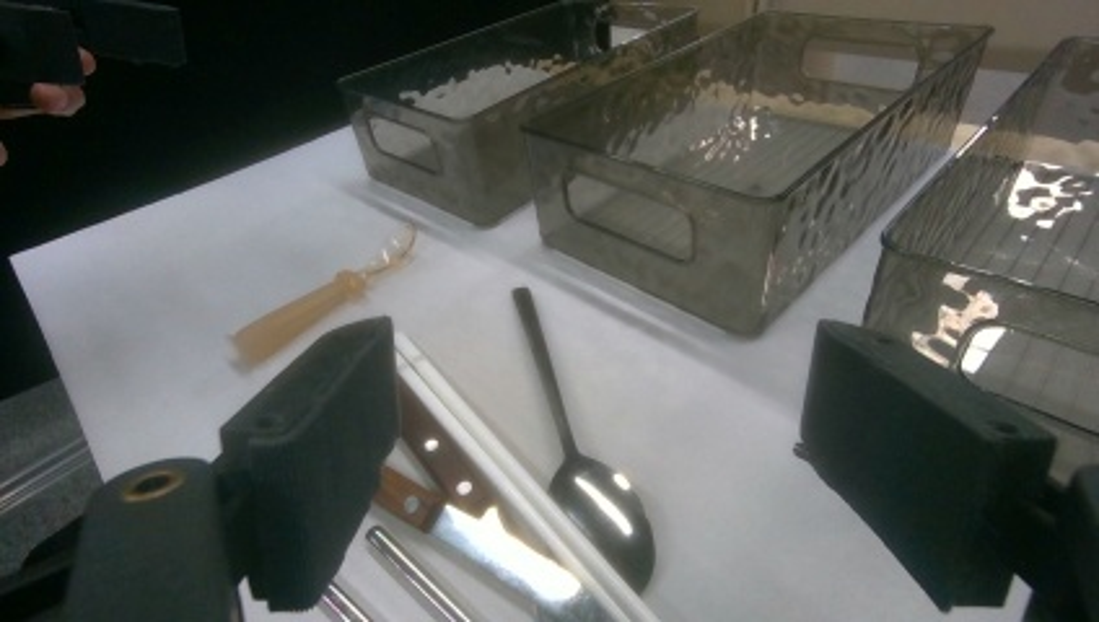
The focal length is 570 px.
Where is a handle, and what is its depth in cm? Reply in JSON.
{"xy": [273, 330], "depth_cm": 30.6}
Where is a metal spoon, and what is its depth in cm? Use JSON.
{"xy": [592, 493], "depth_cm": 20.4}
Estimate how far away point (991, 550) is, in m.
0.062
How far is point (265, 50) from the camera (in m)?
1.114
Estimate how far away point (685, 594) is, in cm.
18.4
